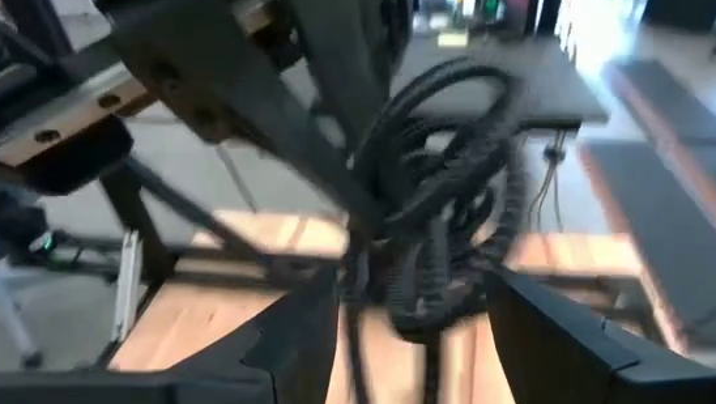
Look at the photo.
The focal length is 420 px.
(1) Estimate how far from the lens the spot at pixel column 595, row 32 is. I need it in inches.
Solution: 162.0 in
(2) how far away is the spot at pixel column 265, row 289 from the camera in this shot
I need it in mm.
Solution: 669 mm
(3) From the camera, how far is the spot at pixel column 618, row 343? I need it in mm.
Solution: 64 mm
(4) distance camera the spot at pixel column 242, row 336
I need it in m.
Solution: 0.068 m
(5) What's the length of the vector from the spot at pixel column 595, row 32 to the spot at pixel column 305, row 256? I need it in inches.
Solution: 179.7 in
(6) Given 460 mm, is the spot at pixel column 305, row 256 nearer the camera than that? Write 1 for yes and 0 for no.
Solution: 0
